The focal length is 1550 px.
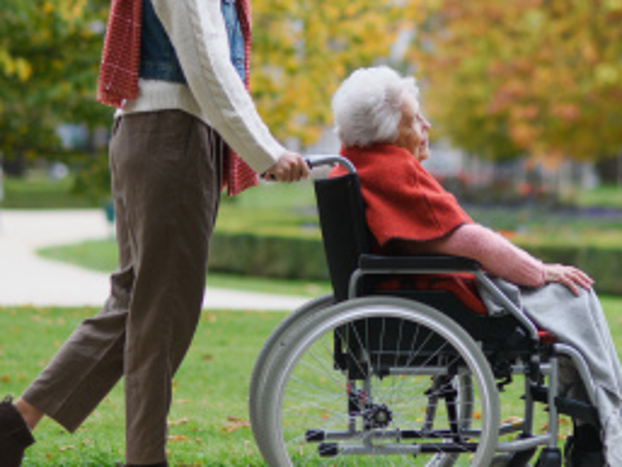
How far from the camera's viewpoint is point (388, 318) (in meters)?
4.49

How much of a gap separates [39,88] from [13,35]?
0.42 meters

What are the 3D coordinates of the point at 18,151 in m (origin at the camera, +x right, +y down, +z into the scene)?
(-2.34, -0.66, 12.59)

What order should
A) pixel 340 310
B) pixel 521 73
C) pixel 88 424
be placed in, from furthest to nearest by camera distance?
pixel 521 73, pixel 88 424, pixel 340 310

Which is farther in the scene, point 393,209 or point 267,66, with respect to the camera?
point 267,66

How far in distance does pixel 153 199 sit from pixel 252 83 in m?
7.86

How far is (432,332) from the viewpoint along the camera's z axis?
450cm

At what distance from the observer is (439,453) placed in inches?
188

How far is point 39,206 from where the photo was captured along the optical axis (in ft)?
127

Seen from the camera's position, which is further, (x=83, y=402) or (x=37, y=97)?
(x=37, y=97)

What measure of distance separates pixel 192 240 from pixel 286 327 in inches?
14.8

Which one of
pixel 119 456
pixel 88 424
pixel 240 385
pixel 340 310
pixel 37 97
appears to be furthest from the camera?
pixel 37 97

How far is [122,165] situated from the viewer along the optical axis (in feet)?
14.7

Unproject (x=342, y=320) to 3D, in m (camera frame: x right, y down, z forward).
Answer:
(0.09, 0.25, 4.38)

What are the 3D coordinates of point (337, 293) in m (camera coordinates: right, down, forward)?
(0.08, 0.18, 4.55)

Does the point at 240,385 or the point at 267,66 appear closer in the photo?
the point at 240,385

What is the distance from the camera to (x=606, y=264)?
17.5 metres

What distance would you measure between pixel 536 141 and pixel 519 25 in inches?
100

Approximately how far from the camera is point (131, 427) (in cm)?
458

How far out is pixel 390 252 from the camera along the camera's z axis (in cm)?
454

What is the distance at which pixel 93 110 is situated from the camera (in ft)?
37.7

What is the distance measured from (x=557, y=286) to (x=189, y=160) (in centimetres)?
114

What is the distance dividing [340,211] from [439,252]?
12.5 inches
